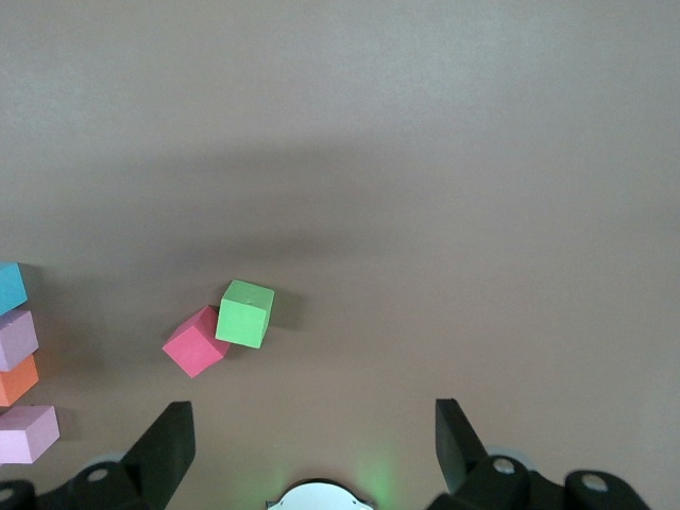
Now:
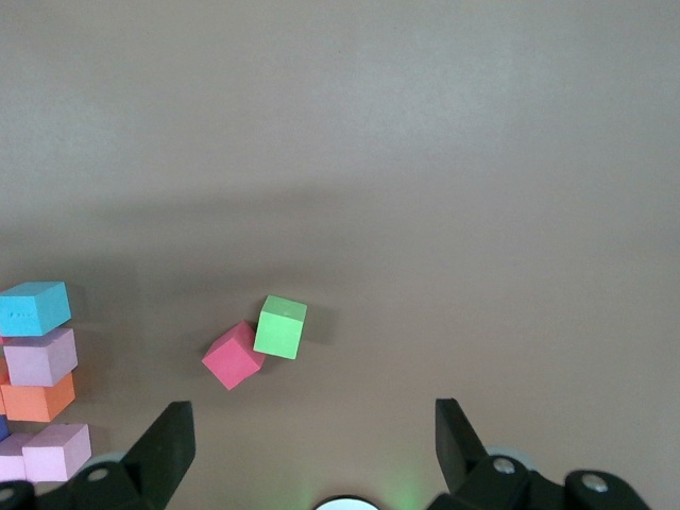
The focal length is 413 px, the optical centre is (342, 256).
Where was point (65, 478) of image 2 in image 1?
[29, 461]
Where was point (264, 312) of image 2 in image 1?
[225, 300]
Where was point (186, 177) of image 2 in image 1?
[140, 152]
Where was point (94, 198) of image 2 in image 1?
[42, 173]
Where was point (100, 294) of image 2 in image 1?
[57, 276]
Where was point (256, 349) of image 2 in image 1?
[218, 337]
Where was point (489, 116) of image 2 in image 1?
[473, 87]
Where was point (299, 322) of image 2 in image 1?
[263, 310]
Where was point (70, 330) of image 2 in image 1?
[28, 313]
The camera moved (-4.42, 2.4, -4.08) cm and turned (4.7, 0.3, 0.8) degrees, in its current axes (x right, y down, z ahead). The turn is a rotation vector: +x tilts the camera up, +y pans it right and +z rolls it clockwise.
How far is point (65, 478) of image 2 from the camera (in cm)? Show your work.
Match in image 1: (29, 461)
Lens distortion: small
Corrected for the turn = (29, 461) rotated by (-4.7, -0.3, -0.8) degrees = (14, 511)
Disparity in x = 14 - 65 = -51 px
Pixels from centre = 14 - 342 = -328 px
Depth = (focal length * move right - pixels from centre * move ahead) / disparity = (413 * (-4.42) - (-328) * (-4.08)) / (-51) = (-1825.46 - 1338.24) / (-51) = -3163.7 / (-51) = 62.0 cm
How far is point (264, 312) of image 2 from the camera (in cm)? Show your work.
Match in image 1: (225, 300)
Lens distortion: small
Corrected for the turn = (225, 300) rotated by (-4.7, -0.3, -0.8) degrees = (222, 336)
Disparity in x = 222 - 264 = -42 px
Pixels from centre = 222 - 342 = -120 px
Depth = (focal length * move right - pixels from centre * move ahead) / disparity = (413 * (-4.42) - (-120) * (-4.08)) / (-42) = (-1825.46 - 489.6) / (-42) = -2315.06 / (-42) = 55.1 cm
